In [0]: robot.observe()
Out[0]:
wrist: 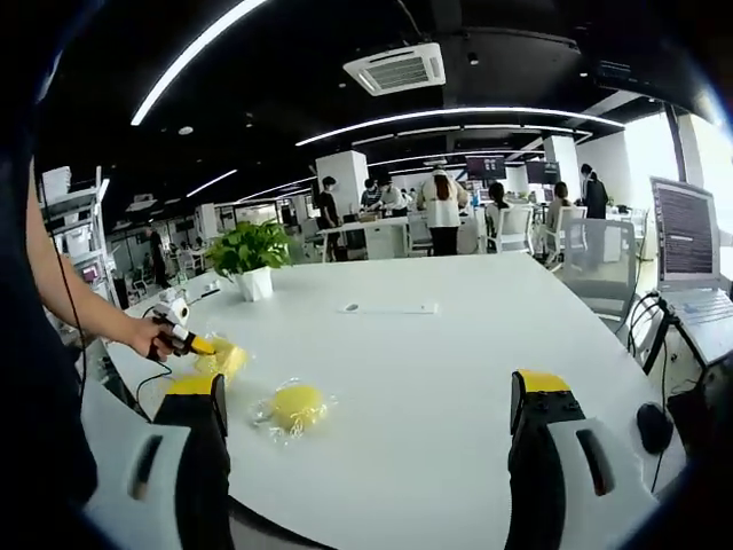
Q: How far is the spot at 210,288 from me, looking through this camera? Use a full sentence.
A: The camera is separated from the spot at 210,288 by 1.175 m.
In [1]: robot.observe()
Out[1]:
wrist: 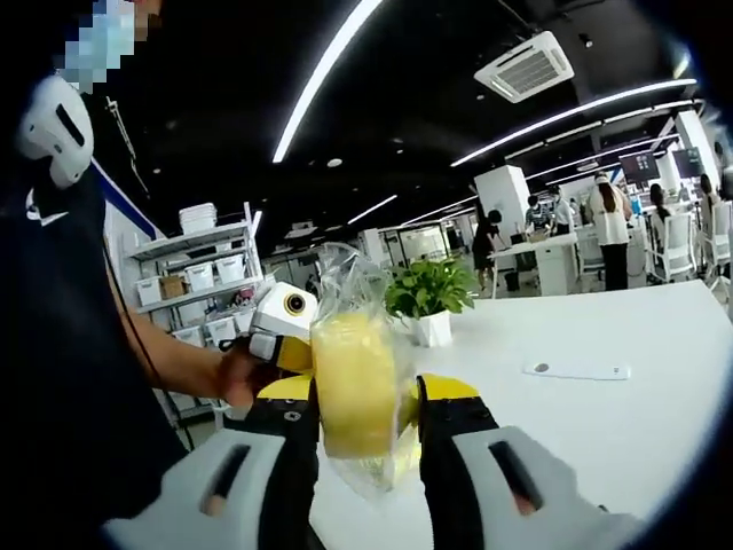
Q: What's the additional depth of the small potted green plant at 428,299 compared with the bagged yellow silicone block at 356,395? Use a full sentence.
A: Seen from the camera, the small potted green plant at 428,299 lies further off than the bagged yellow silicone block at 356,395 by about 0.717 m.
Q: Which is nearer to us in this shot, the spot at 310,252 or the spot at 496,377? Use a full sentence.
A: Of the spot at 310,252 and the spot at 496,377, nearest the camera position is the spot at 496,377.
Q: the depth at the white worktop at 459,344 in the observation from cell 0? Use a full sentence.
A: The camera is separated from the white worktop at 459,344 in the observation from cell 0 by 0.457 m.
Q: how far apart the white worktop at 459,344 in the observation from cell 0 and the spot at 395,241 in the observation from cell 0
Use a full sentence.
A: The segment joining the white worktop at 459,344 in the observation from cell 0 and the spot at 395,241 in the observation from cell 0 has a length of 2.979 m.
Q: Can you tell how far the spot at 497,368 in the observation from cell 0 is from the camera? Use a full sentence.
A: The spot at 497,368 in the observation from cell 0 has a depth from the camera of 0.359 m.
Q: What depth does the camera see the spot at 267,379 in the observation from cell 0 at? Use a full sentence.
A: The distance from the camera to the spot at 267,379 in the observation from cell 0 is 0.421 m.
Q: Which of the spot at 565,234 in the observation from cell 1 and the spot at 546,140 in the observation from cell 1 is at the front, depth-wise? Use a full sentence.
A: Between the spot at 565,234 in the observation from cell 1 and the spot at 546,140 in the observation from cell 1, the lens is nearest to the spot at 565,234 in the observation from cell 1.
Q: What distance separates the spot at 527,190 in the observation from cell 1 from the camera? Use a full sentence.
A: The z-distance from the camera to the spot at 527,190 in the observation from cell 1 is 4.512 m.
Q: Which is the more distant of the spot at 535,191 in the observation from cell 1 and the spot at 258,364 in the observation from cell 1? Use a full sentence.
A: Of the pair the spot at 535,191 in the observation from cell 1 and the spot at 258,364 in the observation from cell 1, the one farther out is the spot at 535,191 in the observation from cell 1.
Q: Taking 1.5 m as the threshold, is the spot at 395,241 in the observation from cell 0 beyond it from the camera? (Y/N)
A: Y
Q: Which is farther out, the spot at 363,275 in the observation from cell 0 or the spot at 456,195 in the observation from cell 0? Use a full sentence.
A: Comparing the spot at 363,275 in the observation from cell 0 with the spot at 456,195 in the observation from cell 0, the object at greater depth is the spot at 456,195 in the observation from cell 0.
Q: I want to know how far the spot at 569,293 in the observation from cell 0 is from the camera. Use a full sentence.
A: The spot at 569,293 in the observation from cell 0 lies at roughly 0.531 m from the camera.
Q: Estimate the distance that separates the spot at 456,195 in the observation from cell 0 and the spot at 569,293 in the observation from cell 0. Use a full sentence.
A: The straight-line distance between the spot at 456,195 in the observation from cell 0 and the spot at 569,293 in the observation from cell 0 is 2.260 m.
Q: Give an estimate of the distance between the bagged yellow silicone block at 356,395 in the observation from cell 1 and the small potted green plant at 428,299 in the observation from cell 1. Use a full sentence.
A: The distance separating the bagged yellow silicone block at 356,395 in the observation from cell 1 and the small potted green plant at 428,299 in the observation from cell 1 is roughly 0.750 m.
